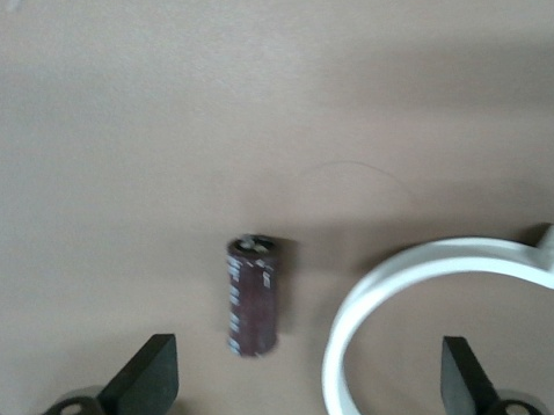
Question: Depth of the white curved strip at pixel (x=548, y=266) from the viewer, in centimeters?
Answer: The white curved strip at pixel (x=548, y=266) sits about 22.2 centimeters away.

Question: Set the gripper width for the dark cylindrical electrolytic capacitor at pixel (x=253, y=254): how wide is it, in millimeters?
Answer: 24 millimeters wide.

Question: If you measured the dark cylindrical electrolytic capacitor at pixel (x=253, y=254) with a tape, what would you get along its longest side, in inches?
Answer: I make the dark cylindrical electrolytic capacitor at pixel (x=253, y=254) about 2.6 inches.

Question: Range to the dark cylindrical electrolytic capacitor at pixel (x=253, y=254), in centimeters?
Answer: 23.6 centimeters or so.

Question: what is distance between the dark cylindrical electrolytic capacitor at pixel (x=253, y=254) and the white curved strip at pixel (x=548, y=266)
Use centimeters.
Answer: I'd say 15.0 centimeters.

